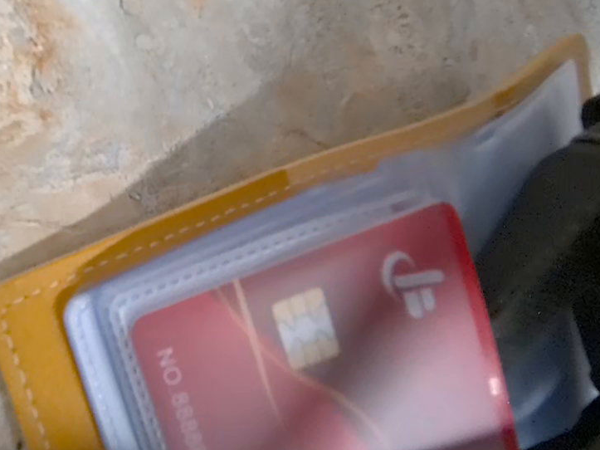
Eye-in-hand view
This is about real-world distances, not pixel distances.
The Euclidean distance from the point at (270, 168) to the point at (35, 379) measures 6 centimetres.
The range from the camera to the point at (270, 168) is 12 centimetres.
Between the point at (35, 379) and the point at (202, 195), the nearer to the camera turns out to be the point at (35, 379).
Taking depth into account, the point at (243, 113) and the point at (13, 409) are 7 centimetres apart.
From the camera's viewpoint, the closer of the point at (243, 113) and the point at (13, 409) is the point at (13, 409).
